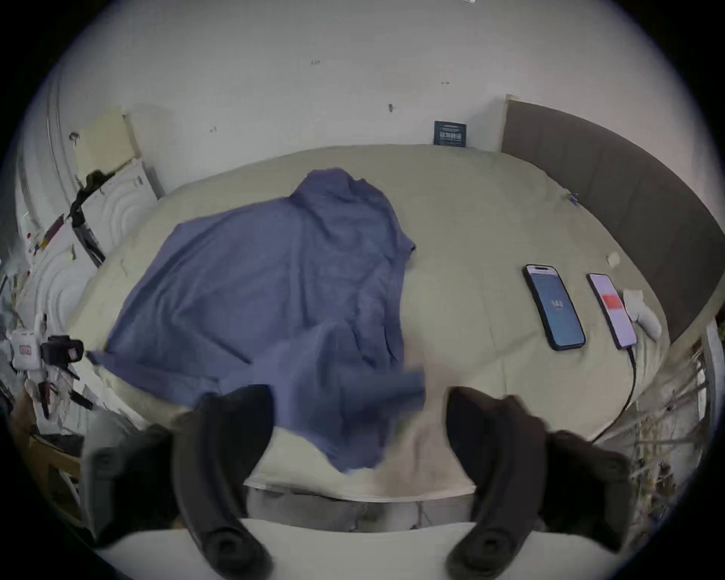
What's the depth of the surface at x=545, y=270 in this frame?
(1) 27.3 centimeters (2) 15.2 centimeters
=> 1
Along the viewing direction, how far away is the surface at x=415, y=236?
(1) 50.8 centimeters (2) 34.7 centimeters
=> 2
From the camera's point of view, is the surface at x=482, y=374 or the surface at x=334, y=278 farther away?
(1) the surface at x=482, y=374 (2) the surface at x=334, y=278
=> 2
